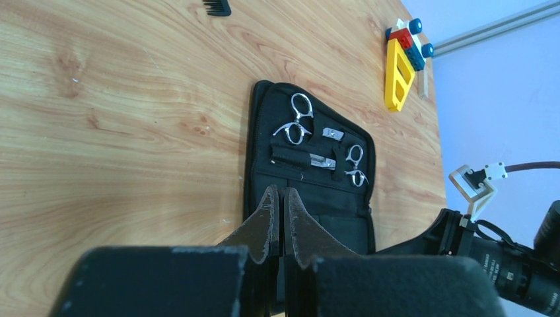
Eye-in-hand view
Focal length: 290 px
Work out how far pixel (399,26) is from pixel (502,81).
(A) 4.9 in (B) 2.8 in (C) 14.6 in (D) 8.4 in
(C) 14.6 in
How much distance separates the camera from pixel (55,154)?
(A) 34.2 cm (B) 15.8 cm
(B) 15.8 cm
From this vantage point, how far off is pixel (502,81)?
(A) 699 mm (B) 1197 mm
(A) 699 mm
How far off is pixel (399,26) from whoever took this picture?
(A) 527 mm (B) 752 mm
(A) 527 mm
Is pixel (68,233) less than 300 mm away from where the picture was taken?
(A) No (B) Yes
(B) Yes
